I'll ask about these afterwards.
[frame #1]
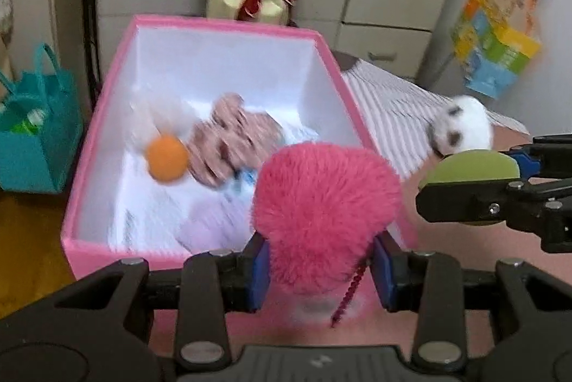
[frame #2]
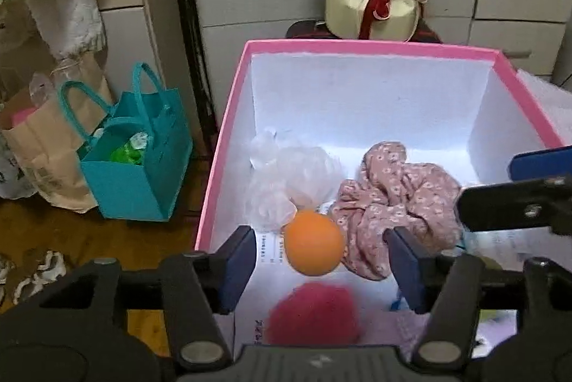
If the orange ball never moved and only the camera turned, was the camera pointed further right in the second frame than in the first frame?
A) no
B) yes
A
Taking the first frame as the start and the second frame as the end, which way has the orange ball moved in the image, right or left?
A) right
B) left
A
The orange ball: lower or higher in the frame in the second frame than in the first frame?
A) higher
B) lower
B
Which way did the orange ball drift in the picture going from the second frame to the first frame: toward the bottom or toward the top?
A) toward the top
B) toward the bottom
A
